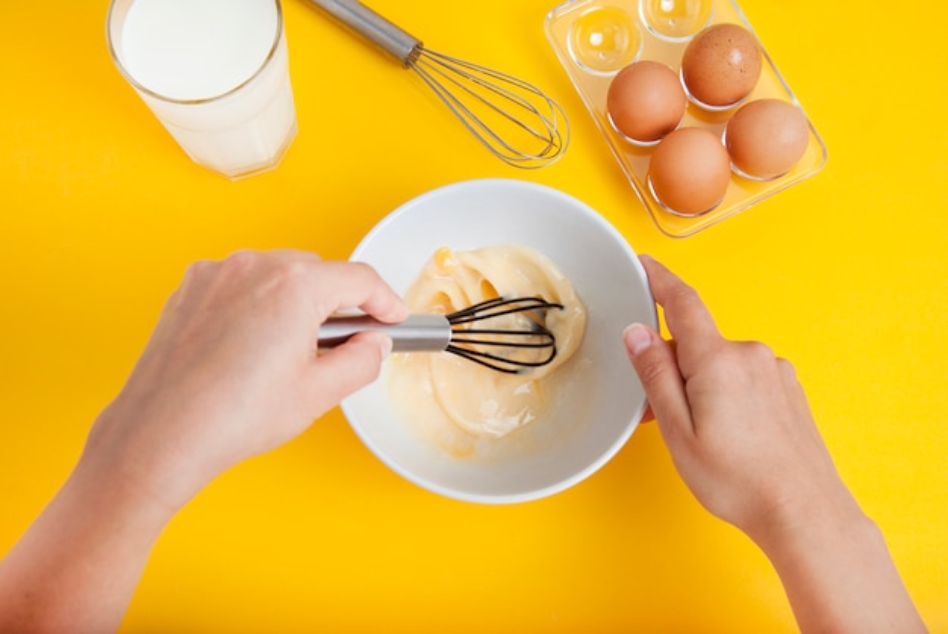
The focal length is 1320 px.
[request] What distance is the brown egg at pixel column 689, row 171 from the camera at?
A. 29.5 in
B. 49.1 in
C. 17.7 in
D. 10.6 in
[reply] A.
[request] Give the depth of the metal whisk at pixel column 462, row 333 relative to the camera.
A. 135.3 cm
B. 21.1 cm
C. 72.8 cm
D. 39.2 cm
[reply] C.
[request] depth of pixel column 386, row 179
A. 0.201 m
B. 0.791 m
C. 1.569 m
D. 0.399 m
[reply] B.
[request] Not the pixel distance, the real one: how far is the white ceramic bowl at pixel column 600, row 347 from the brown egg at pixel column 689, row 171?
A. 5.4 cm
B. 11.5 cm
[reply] B.
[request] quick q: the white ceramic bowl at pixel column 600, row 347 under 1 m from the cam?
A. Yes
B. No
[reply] A.
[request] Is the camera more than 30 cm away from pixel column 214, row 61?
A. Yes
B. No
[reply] A.
